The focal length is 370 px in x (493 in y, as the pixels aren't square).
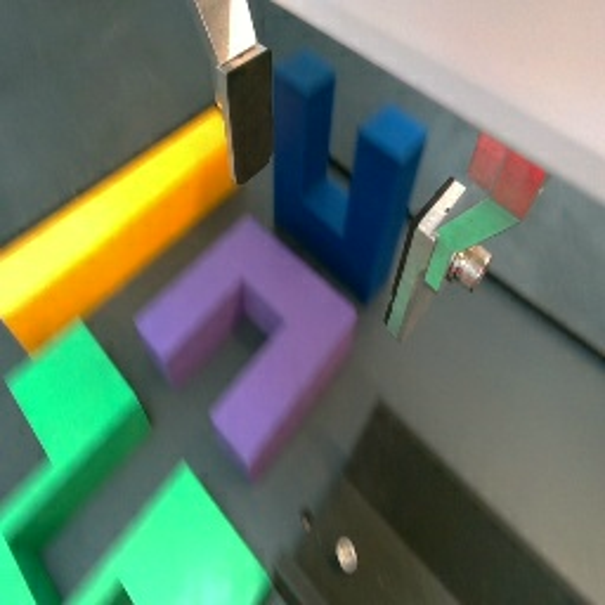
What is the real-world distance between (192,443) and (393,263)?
0.183 m

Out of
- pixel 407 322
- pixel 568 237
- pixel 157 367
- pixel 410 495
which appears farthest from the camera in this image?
pixel 568 237

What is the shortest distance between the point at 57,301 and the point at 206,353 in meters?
0.100

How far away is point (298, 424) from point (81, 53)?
0.954 feet

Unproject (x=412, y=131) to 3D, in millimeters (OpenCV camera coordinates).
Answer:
(68, -75, 212)

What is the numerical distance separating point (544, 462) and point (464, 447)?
5.1 centimetres

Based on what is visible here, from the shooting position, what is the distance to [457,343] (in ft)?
0.879

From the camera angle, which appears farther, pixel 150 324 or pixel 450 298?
pixel 450 298

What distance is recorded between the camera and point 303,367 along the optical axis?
21.9 cm

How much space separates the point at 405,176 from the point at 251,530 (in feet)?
0.573

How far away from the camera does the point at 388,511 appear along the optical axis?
0.201 meters

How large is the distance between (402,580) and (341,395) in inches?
3.40

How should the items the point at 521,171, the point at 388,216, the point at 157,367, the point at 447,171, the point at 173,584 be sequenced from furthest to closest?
the point at 447,171 > the point at 157,367 > the point at 388,216 > the point at 173,584 > the point at 521,171

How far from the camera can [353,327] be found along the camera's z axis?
24.1 centimetres

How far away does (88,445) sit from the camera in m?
0.192

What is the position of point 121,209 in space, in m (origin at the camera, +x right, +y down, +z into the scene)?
(-0.124, -0.051, 0.263)

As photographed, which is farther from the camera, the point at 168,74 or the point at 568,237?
the point at 168,74

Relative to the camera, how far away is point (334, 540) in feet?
0.648

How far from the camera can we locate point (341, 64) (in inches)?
13.56

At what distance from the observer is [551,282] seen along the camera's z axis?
273mm

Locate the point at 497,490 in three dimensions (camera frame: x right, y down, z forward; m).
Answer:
(0.122, 0.084, 0.221)

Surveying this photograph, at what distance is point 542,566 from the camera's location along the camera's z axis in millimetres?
169

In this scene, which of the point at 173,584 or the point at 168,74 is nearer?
the point at 173,584
